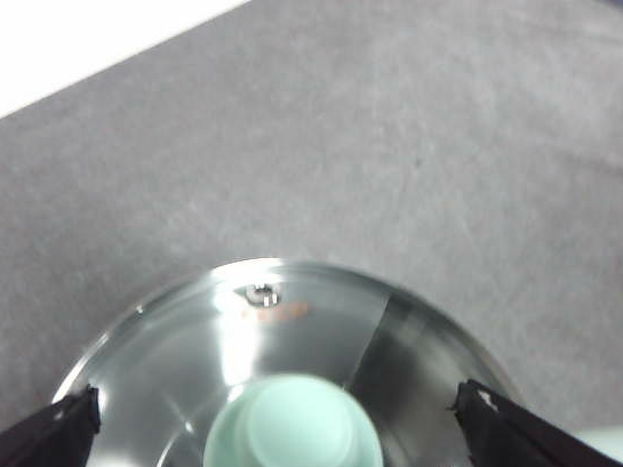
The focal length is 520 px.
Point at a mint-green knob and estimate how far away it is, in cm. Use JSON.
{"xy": [295, 459], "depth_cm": 12.5}
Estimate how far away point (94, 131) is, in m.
0.45
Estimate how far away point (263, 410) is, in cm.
12.9
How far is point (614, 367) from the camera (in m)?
0.34
